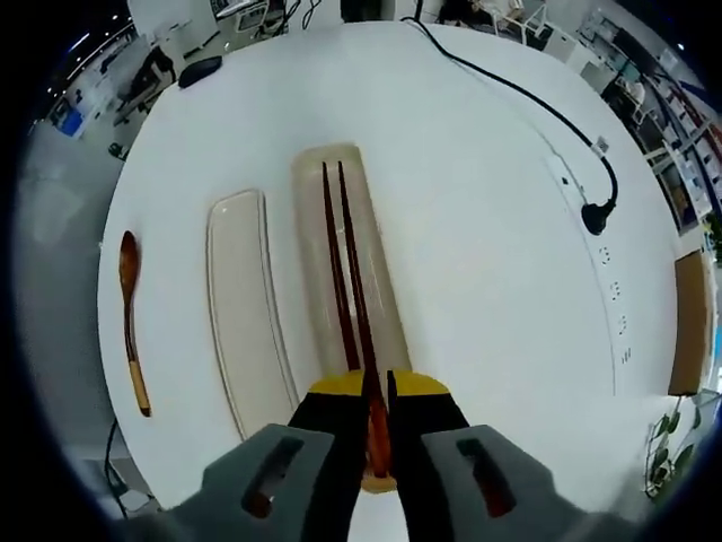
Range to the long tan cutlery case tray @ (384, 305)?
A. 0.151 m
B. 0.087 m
A
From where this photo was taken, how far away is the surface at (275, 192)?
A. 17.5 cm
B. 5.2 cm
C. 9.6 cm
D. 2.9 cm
A
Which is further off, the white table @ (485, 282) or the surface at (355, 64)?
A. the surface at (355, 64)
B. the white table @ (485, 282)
A
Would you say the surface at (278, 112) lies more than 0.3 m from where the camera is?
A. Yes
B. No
B
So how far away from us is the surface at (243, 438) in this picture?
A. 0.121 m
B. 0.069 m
A
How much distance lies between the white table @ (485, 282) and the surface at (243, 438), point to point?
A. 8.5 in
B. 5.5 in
A
